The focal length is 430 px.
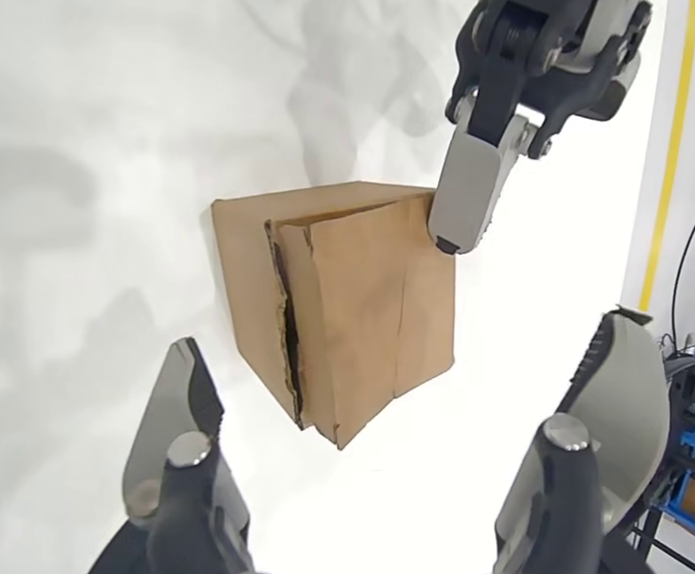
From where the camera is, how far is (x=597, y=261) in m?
0.371

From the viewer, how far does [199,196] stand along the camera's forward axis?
21.1cm

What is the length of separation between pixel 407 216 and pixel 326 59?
10.5cm

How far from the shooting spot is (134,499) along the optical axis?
0.087m

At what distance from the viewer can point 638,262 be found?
1693mm

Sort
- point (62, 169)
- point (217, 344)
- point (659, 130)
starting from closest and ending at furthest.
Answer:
1. point (62, 169)
2. point (217, 344)
3. point (659, 130)

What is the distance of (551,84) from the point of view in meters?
0.136

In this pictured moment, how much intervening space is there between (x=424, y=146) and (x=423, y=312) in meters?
0.121

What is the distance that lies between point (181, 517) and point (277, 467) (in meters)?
0.207

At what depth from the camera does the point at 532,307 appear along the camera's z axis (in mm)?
346

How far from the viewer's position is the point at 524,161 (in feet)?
0.981

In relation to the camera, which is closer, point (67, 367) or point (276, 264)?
point (276, 264)

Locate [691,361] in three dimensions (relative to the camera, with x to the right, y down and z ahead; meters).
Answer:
(1.645, 0.350, 1.842)

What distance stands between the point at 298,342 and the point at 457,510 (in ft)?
1.010

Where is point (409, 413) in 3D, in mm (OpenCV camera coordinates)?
(43, 96, 311)

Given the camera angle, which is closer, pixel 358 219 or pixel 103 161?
pixel 358 219

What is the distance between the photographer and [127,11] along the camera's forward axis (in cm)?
18.2

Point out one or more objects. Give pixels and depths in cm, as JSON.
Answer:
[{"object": "carton", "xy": [357, 293], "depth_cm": 15.5}]
